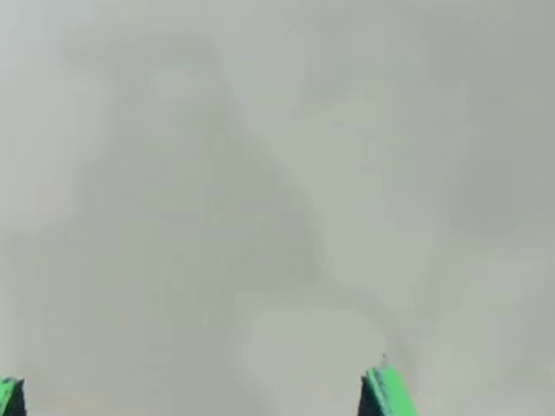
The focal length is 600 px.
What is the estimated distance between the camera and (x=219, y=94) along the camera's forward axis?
0.31 metres

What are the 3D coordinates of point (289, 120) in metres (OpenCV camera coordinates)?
(0.007, -0.045, 0.307)

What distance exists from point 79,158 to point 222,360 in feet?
0.42

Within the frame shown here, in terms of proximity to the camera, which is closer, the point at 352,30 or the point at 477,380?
the point at 477,380

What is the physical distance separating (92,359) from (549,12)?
0.33 meters

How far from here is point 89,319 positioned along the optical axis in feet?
0.94

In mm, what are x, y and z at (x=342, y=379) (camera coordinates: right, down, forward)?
(33, 84, 287)

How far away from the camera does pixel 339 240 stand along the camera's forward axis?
11.75 inches

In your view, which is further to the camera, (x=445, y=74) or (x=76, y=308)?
(x=445, y=74)

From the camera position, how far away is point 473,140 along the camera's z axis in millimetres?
311

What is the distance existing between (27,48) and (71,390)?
19.0 cm

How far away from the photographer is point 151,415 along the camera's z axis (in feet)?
0.92

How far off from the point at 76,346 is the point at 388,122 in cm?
19.8

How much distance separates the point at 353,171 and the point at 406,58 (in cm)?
7.2

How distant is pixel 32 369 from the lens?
0.916ft

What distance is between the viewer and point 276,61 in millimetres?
312

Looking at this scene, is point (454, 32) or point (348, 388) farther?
point (454, 32)

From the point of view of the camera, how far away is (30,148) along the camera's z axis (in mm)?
298

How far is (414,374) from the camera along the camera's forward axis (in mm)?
289

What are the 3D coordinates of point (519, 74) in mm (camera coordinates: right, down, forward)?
(141, -76, 319)

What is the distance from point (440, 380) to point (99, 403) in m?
0.17
